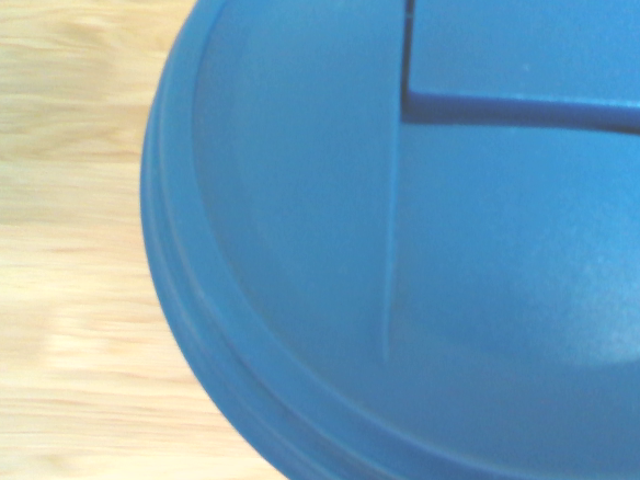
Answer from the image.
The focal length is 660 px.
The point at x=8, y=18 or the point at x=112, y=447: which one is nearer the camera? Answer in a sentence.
In the comparison between the point at x=8, y=18 and the point at x=112, y=447, the closer to the camera is the point at x=112, y=447.
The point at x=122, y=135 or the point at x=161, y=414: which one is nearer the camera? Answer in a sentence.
In the comparison between the point at x=122, y=135 and the point at x=161, y=414, the closer to the camera is the point at x=161, y=414.
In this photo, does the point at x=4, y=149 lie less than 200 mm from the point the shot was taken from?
No.
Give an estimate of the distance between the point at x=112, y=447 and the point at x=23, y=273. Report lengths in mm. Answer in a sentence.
The direct distance between the point at x=112, y=447 and the point at x=23, y=273 works out to 134 mm.
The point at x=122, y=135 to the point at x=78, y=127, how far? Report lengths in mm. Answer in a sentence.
distance from the point at x=122, y=135 to the point at x=78, y=127 is roughly 34 mm
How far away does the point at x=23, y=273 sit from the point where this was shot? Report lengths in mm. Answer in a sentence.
The z-distance from the camera to the point at x=23, y=273 is 453 mm.
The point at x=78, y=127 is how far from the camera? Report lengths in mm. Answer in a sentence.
The range from the camera to the point at x=78, y=127 is 498 mm.
